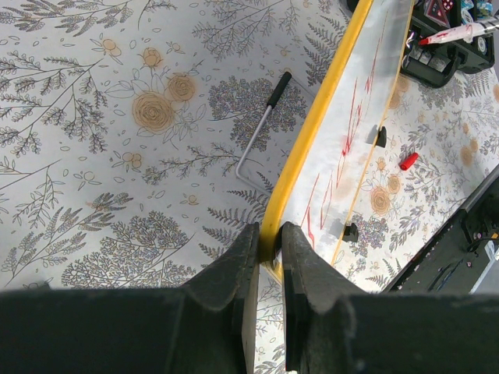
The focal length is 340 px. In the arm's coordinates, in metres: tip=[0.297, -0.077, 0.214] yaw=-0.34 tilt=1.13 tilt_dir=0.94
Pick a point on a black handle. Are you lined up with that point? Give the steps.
Black handle: pixel (285, 78)
Where the gripper would land if lowered vertically: (166, 240)
Error right in the image ≈ 0.129 m
Error up in the image ≈ 0.199 m
Image right, in the arm's axes = (cos(yaw), sin(yaw)) = (cos(-0.34), sin(-0.34)) = (0.943, -0.333)
Image up, in the arm's axes = (-sin(yaw), cos(yaw)) = (0.333, 0.943)
Move = error right · image right + error up · image up = 0.129 · (0.943, -0.333) + 0.199 · (0.333, 0.943) = (0.188, 0.145) m
Target = tip + move = (0.297, -0.077) + (0.188, 0.145) = (0.485, 0.068) m
Length of the move = √(0.188² + 0.145²) = 0.237 m
Lined up (within 0.02 m)? 0.237 ≥ 0.02, so no
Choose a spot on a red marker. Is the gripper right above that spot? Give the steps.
Red marker: pixel (409, 161)
Where the gripper would land if lowered vertically: (166, 240)
Error right in the image ≈ 0.360 m
Error up in the image ≈ 0.126 m
Image right, in the arm's axes = (cos(yaw), sin(yaw)) = (cos(-0.34), sin(-0.34)) = (0.943, -0.333)
Image up, in the arm's axes = (-sin(yaw), cos(yaw)) = (0.333, 0.943)
Move = error right · image right + error up · image up = 0.360 · (0.943, -0.333) + 0.126 · (0.333, 0.943) = (0.381, -0.001) m
Target = tip + move = (0.297, -0.077) + (0.381, -0.001) = (0.678, -0.078) m
Length of the move = √(0.381² + (-0.001)²) = 0.381 m
Lined up (within 0.02 m)? 0.381 ≥ 0.02, so no
